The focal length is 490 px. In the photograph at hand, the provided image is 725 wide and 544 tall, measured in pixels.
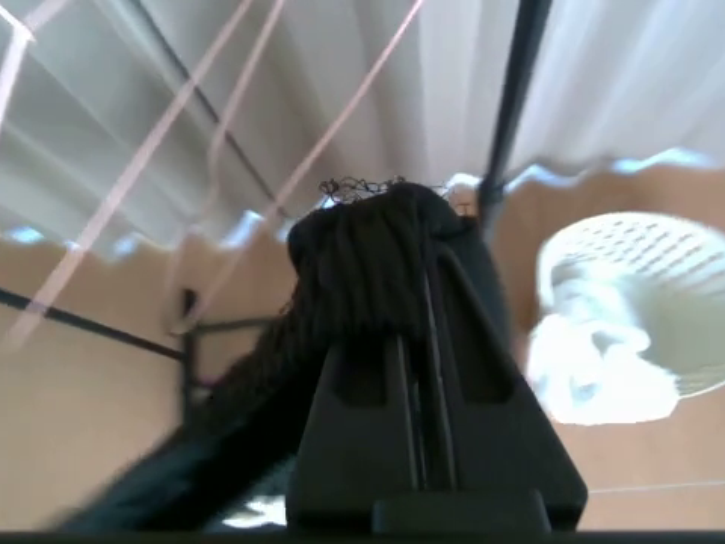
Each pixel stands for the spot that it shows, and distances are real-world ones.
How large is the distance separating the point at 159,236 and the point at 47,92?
601mm

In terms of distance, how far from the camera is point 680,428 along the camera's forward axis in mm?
1176

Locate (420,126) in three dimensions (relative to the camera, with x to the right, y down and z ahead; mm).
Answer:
(130, -321, 1086)

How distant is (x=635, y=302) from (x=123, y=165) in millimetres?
1264

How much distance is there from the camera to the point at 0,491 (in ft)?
4.379

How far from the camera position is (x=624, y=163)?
135.3cm

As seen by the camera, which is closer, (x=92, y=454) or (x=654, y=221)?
(x=654, y=221)

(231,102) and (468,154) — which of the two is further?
(468,154)

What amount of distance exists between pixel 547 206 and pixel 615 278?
28.0 cm

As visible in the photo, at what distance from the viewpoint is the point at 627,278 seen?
1256 mm

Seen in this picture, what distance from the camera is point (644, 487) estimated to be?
3.766ft

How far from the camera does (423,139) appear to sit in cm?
113.4

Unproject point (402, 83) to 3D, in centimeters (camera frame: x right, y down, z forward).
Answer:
(8.0, -36.8, 96.6)

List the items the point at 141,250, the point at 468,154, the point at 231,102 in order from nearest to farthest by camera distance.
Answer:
the point at 231,102
the point at 468,154
the point at 141,250

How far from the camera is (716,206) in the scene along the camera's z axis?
4.424 ft

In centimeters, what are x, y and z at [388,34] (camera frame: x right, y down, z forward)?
(4.7, -41.4, 85.7)

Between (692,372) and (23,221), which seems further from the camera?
(23,221)

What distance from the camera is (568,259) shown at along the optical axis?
118.4cm

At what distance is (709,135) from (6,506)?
2077mm

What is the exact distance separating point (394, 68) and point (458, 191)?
0.580 metres

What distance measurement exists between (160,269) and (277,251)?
1.211ft

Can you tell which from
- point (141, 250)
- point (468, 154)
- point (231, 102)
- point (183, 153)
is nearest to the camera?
point (231, 102)

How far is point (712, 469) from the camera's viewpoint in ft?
3.741
